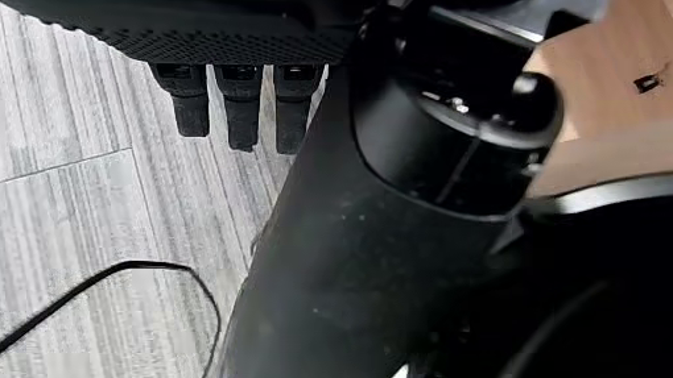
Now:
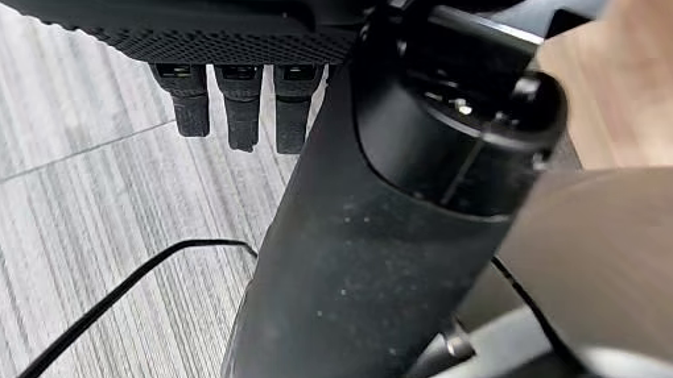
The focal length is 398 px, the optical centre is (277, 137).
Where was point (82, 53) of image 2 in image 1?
[39, 76]
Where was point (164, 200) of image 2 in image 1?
[107, 229]
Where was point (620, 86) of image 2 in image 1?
hidden
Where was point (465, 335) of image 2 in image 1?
moved
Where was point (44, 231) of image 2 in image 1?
out of view
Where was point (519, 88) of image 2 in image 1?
on the gripper
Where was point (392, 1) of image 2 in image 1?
on the gripper
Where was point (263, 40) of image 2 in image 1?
on the gripper
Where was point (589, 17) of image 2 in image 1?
on the gripper
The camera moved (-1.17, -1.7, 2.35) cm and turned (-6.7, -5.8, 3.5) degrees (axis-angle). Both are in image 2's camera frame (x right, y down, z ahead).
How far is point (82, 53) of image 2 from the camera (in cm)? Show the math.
In image 1: (39, 76)
Lens distortion: small
Corrected for the turn = (39, 76) rotated by (6.7, 5.8, -3.5) degrees = (82, 45)
Disparity in y = 45 - 53 = -8 px, too small to triangulate
Estimated depth ≈ 60.2 cm
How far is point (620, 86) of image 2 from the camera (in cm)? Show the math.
In image 1: hidden, so can't triangulate
Estimated depth ≈ 48.2 cm
